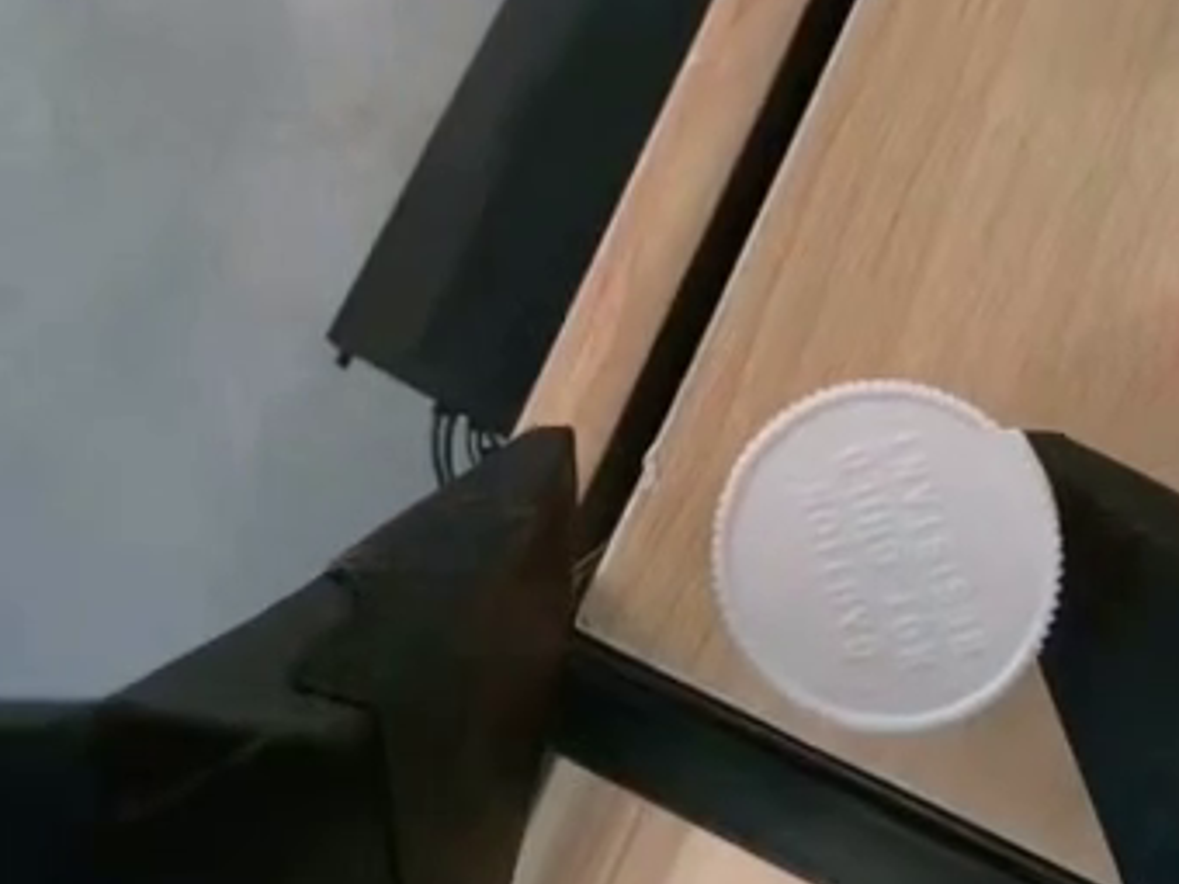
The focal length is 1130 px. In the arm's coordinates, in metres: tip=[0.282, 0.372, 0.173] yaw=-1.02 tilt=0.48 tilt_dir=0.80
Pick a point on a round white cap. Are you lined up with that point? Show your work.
Round white cap: at (885, 535)
Where the gripper would land: (815, 486)
Error right in the image ≈ 0.006 m
Error up in the image ≈ -0.001 m
Image right, in the arm's axes = (cos(yaw), sin(yaw)) = (cos(-1.02), sin(-1.02)) = (0.523, -0.852)
Image up, in the arm's axes = (-sin(yaw), cos(yaw)) = (0.852, 0.523)
Move = error right × image right + error up × image up = 0.006 × (0.523, -0.852) + (-0.001) × (0.852, 0.523) = (0.002, -0.006) m
Goal = tip + move = (0.282, 0.372) + (0.002, -0.006) = (0.284, 0.366) m
Length of the move = √(0.002² + (-0.006)²) = 0.006 m
Lined up (within 0.02 m)? 0.006 < 0.02, so yes
